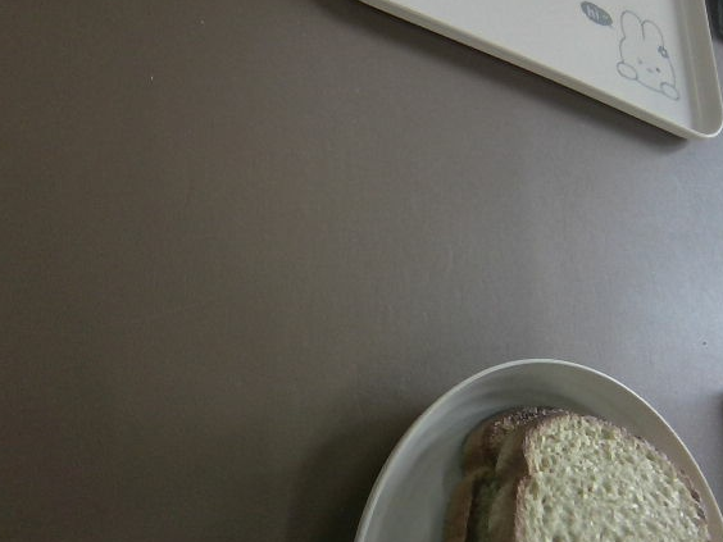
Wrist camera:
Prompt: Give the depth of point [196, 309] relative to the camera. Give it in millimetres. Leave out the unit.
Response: 241

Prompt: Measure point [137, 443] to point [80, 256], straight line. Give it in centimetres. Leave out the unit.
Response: 7.3

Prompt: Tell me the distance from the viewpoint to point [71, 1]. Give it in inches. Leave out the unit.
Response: 10.1

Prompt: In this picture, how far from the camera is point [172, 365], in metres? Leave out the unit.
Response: 0.230

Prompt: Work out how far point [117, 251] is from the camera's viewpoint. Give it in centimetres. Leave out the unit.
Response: 23.4

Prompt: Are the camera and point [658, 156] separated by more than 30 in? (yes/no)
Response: No.

